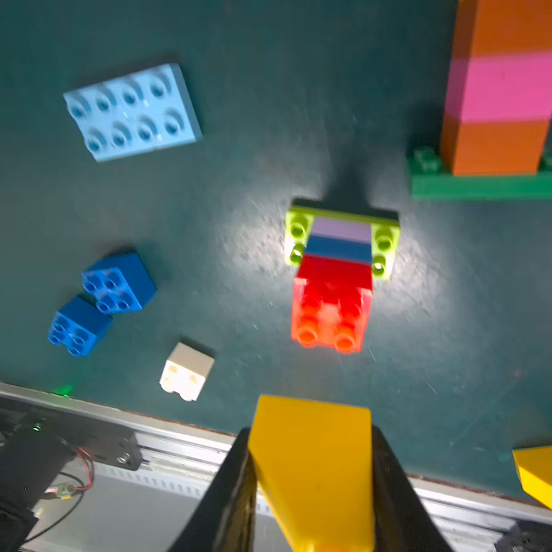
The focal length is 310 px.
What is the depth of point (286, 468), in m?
0.075
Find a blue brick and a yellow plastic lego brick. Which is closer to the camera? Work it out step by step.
Blue brick: pixel (117, 282), depth ≈ 20.4 cm
Yellow plastic lego brick: pixel (311, 439), depth ≈ 7.9 cm
Depths: 7.9 < 20.4
Answer: yellow plastic lego brick
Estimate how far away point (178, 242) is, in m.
0.208
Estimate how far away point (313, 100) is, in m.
0.152
